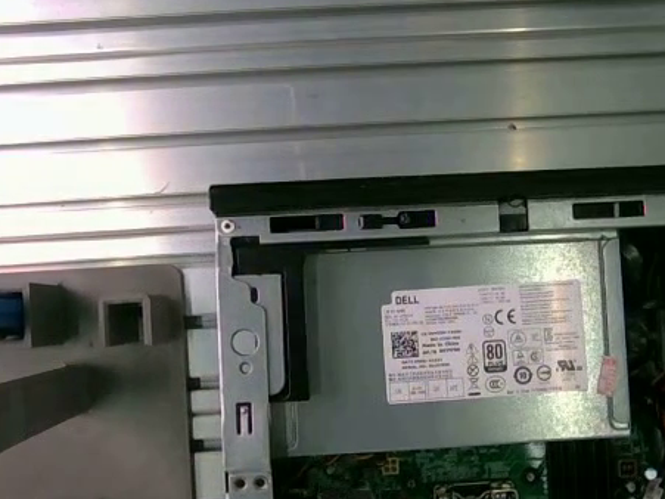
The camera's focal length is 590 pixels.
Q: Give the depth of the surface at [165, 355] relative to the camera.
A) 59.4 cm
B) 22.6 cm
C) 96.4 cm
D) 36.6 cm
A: D
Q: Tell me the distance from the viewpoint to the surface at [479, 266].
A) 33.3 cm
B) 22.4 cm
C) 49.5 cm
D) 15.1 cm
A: B
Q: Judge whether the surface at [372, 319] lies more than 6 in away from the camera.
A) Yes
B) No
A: A
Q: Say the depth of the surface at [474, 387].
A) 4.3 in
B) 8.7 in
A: B
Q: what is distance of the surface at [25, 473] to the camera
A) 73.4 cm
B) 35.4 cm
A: B
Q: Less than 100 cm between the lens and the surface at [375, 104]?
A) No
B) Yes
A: B
